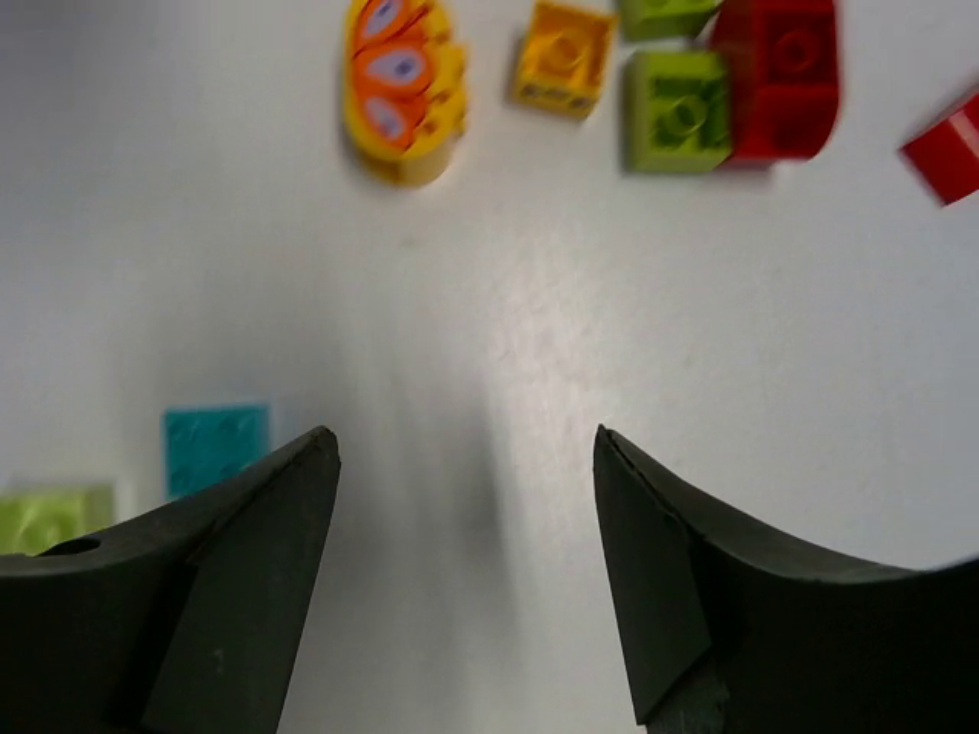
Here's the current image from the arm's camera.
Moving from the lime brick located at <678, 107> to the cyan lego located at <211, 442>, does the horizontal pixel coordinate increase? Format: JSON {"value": "no"}
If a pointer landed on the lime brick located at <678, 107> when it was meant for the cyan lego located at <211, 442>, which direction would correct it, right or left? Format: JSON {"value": "left"}
